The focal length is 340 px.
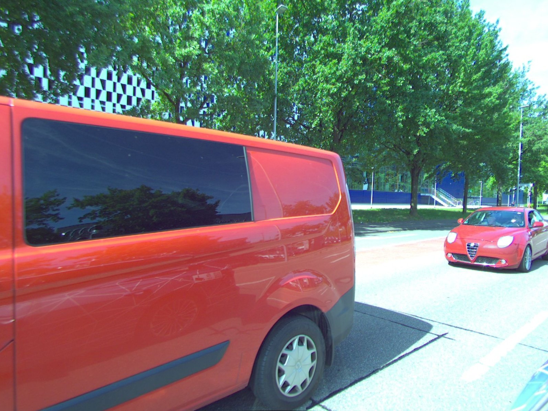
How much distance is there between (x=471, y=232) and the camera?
8.00 metres

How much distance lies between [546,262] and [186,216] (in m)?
10.0

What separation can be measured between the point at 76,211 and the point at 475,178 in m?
37.6

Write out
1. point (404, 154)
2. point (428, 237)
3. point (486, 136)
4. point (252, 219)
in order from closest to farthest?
point (252, 219) → point (428, 237) → point (486, 136) → point (404, 154)

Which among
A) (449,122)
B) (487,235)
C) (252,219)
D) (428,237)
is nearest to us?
(252,219)

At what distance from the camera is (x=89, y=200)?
174 centimetres

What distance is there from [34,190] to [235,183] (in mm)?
1043

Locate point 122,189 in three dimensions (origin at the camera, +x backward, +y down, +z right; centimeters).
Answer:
(-181, -8, -81)

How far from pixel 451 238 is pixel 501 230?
105cm

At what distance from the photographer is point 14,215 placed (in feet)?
4.72

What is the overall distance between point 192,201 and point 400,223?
2122 centimetres

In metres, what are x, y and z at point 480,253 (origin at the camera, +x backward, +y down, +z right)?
(-7.59, 1.03, 4.60)

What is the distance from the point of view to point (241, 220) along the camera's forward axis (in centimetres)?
227

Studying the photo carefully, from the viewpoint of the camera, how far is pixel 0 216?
1.41 metres

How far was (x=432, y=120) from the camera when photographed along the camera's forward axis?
16475 mm

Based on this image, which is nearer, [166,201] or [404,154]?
[166,201]

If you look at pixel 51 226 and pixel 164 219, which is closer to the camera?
pixel 51 226

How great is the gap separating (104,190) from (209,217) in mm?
603

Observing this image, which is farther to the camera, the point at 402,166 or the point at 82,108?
the point at 402,166

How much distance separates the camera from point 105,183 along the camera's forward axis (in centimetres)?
170

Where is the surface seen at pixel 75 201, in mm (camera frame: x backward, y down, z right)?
(-1690, -18, -984)

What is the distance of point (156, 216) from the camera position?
6.06 ft

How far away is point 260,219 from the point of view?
7.49ft
